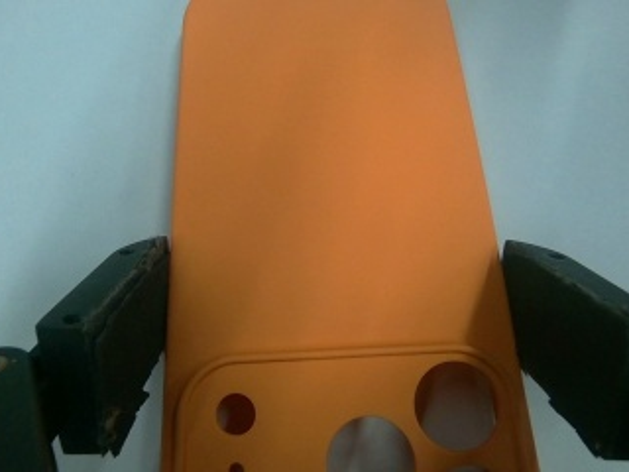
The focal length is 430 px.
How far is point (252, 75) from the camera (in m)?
0.101
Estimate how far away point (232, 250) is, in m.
0.086
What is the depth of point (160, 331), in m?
0.082
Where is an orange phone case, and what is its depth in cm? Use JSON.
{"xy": [339, 305], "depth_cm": 8.2}
